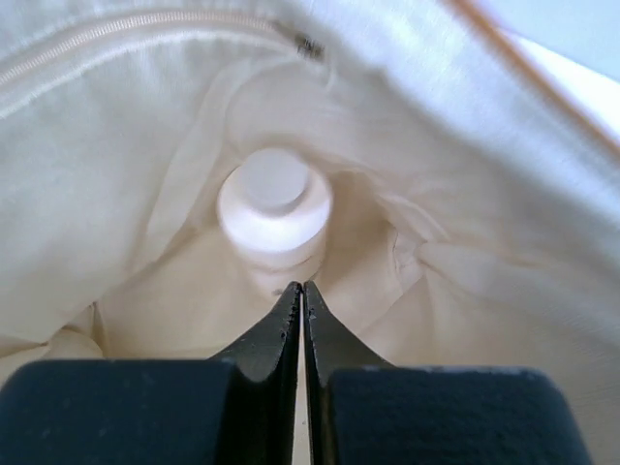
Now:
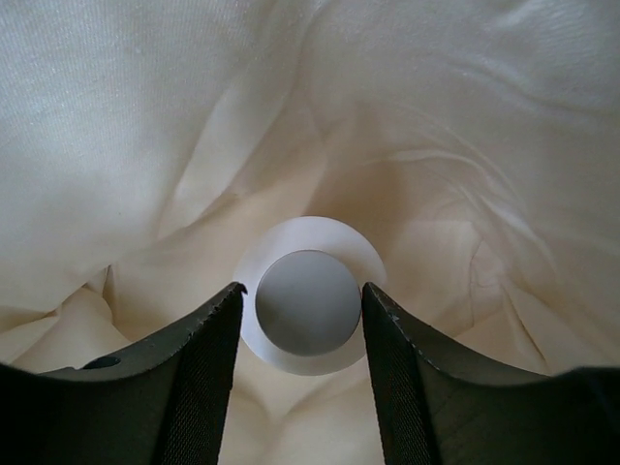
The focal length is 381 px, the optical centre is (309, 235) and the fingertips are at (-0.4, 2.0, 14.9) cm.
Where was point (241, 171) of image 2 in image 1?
[195, 206]
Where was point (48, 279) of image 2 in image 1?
[45, 313]
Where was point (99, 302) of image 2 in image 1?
[87, 341]
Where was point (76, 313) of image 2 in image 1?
[65, 348]
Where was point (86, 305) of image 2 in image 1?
[74, 343]
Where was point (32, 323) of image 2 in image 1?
[28, 350]
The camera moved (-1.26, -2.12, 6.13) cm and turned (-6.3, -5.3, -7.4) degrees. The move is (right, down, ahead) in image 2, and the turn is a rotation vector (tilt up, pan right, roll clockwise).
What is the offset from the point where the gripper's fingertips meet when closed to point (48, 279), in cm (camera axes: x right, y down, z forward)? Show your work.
Same point in image 1: (45, 313)
Lens distortion: small
Without the rotation = (45, 313) rotated by (6.3, 5.3, 7.4) degrees = (92, 237)
Disparity in x = 92 − 48 = 44 px
Pixels from centre = 92 − 309 = -217 px
Depth = (focal length × move right − pixels from centre × move ahead) ÷ disparity = (381 × (-1.26) − (-217) × 6.13) ÷ 44 = (-480.06 − (-1330.21)) ÷ 44 = 850.15 ÷ 44 = 19.3 cm
Right of the camera ≈ -13.4 cm
Down from the camera ≈ 2.2 cm
From the fingertips = (right, down, depth) − fingertips = (-13.4, 2.2, 19.3) − (-0.4, 2.0, 14.9) = (-13.0, 0.2, 4.4) cm
Between the fingers? no
